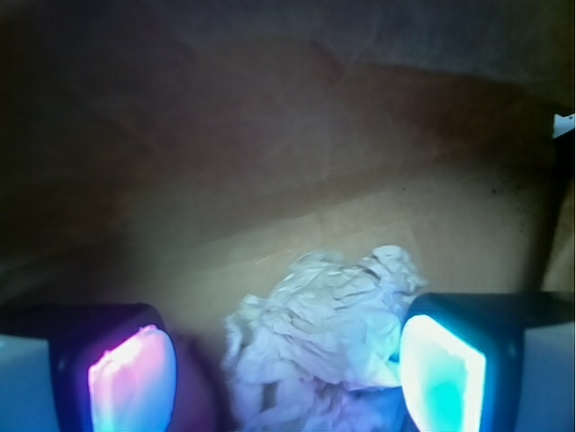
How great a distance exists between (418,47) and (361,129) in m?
0.033

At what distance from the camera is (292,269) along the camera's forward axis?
99 mm

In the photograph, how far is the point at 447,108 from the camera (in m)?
0.091

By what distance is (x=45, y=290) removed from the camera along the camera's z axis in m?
0.100

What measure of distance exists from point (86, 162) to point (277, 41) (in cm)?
5.9

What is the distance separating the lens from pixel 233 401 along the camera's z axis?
8.7cm

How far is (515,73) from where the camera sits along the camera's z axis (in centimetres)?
6.1

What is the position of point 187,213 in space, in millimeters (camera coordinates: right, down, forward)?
(-29, -2, 101)

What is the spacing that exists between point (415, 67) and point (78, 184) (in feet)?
0.311

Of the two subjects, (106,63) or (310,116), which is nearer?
(106,63)

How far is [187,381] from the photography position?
0.091m

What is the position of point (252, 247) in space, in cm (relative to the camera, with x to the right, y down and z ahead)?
(-0.7, 0.9, 10.3)

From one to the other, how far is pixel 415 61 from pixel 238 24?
0.134 feet

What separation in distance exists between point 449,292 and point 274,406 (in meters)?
0.064

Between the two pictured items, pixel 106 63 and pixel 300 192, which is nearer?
pixel 106 63

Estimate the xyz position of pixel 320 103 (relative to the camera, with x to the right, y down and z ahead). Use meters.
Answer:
(0.014, -0.034, 0.085)

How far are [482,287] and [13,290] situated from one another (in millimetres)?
162

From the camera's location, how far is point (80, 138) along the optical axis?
2.85 inches

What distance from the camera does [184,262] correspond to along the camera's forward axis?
4.04 inches

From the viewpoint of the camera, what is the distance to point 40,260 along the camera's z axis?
0.097m

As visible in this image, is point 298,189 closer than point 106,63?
No
